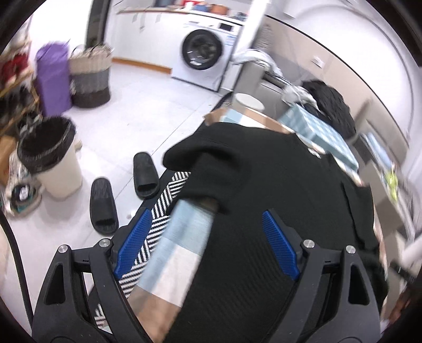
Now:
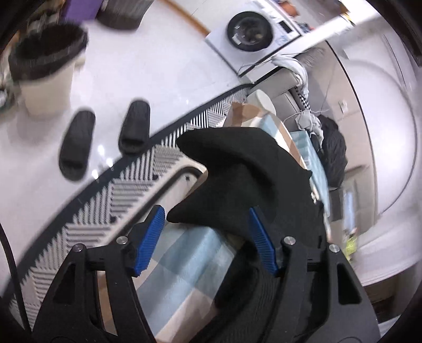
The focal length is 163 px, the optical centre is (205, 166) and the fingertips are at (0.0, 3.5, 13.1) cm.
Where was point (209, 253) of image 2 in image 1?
[184, 218]
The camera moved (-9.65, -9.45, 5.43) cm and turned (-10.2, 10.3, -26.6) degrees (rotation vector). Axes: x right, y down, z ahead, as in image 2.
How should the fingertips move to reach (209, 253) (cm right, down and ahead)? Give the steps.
In image 1: (184, 218)
Lens distortion: too large to triangulate
Estimated depth ≈ 17.4 cm
Right of the camera ≈ 0.5 cm
Down from the camera ≈ 10.4 cm
Offset = (right, down, depth) - fingertips = (0.5, 10.4, 17.4) - (0.0, 3.5, 13.1) = (0.5, 6.9, 4.3) cm
If I closed now, would that point be between the fingertips? no
